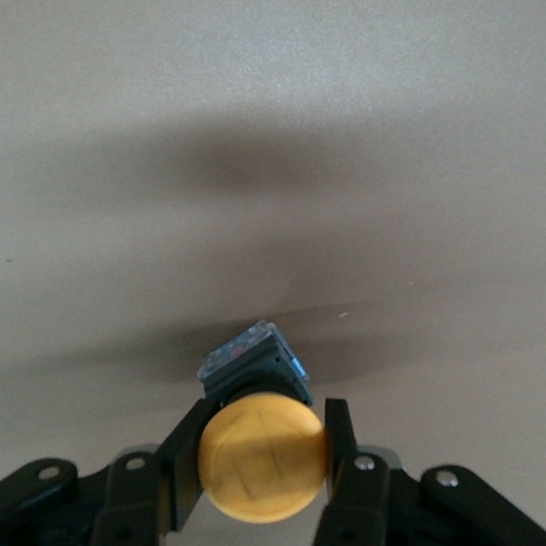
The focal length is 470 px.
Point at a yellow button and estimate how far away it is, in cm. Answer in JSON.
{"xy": [264, 446], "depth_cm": 13.3}
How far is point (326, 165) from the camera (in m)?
0.193
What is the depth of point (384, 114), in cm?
18.9
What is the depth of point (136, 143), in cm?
18.7
